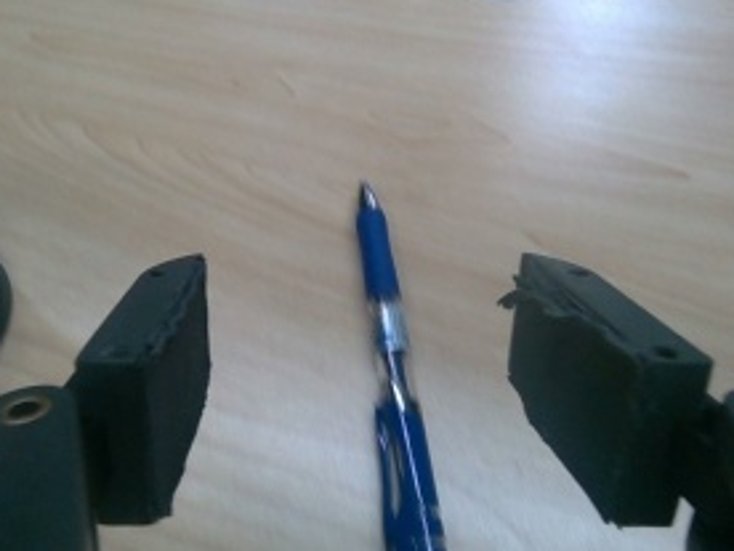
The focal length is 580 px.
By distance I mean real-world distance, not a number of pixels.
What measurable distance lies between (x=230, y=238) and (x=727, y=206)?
19.3cm

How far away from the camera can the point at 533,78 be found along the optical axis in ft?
0.912

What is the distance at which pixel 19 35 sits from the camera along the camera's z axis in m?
0.294

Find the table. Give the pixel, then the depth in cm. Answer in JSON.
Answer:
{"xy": [682, 115], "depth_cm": 26.5}

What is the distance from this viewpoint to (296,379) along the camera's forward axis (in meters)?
0.189

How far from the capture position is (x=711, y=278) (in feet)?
0.709

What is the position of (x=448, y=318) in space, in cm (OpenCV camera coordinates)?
(2.7, 1.5, 20.3)

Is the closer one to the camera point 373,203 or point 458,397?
point 458,397

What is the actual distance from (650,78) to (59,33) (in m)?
0.301

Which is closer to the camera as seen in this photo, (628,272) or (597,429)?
(597,429)

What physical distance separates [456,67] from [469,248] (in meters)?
0.109

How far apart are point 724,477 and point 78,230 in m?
0.222

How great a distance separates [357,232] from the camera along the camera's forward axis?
223 mm

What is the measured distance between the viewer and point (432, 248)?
0.220 metres

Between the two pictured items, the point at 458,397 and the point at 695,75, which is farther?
the point at 695,75

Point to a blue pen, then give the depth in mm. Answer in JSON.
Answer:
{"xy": [394, 411], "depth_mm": 178}

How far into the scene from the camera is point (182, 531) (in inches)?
6.35

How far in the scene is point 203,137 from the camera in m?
0.252

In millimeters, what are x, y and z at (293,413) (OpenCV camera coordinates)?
(-23, 44, 182)
